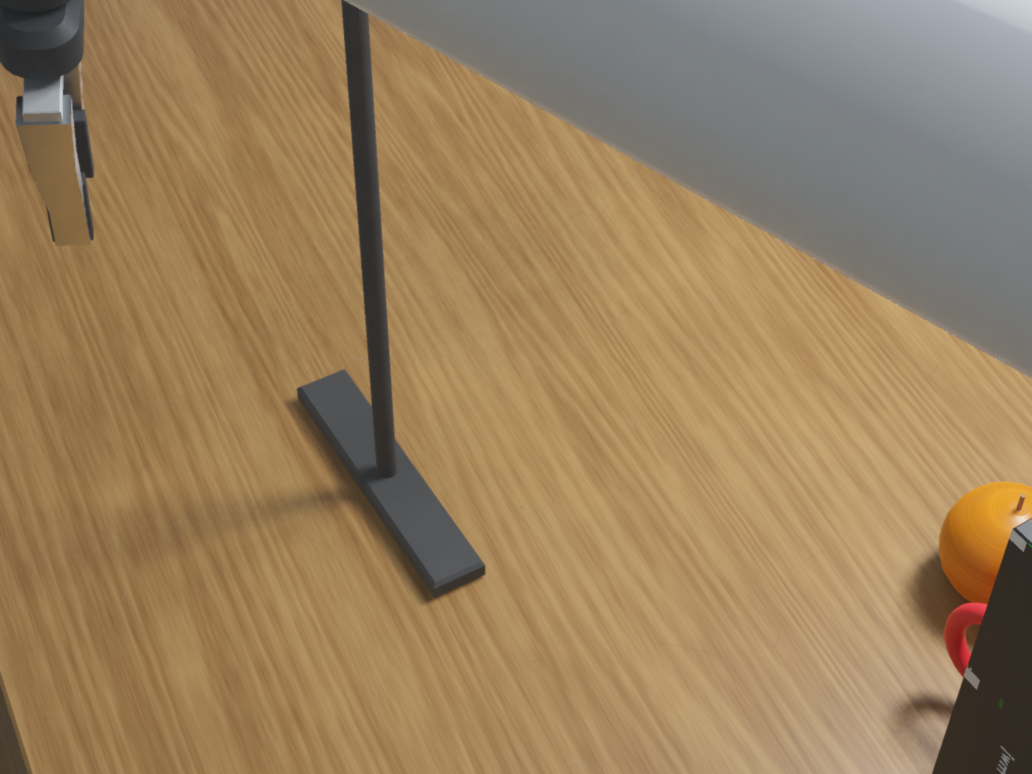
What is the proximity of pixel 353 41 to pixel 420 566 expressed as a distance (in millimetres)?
291

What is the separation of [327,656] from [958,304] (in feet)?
2.00

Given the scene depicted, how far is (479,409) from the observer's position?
1.03 metres

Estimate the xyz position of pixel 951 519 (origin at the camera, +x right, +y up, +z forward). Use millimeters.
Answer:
(218, -66, 918)

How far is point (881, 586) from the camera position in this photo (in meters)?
0.94

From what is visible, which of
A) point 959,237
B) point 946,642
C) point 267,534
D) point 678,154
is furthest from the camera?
point 267,534

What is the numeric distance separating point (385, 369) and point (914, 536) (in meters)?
0.29

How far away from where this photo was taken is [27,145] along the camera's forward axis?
0.73 meters

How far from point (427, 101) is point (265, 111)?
4.21 inches

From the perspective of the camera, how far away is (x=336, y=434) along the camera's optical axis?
1.00 m

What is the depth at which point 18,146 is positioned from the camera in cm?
117.9

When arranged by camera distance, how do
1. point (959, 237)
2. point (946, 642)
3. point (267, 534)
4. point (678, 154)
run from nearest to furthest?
point (959, 237)
point (678, 154)
point (946, 642)
point (267, 534)

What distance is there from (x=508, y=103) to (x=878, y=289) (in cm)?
85.9

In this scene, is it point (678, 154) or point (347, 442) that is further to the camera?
point (347, 442)

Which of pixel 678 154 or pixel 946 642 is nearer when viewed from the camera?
pixel 678 154

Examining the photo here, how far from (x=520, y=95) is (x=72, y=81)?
16.42 inches

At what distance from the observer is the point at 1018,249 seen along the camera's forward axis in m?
0.33

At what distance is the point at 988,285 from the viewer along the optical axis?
1.108ft

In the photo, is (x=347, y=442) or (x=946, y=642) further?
(x=347, y=442)

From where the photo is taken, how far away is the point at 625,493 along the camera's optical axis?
3.233 ft

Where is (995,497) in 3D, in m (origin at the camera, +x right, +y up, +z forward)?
(0.237, -0.055, 0.908)

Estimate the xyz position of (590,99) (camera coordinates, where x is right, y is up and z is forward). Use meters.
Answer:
(0.016, 0.063, 0.404)

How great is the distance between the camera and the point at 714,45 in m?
0.37
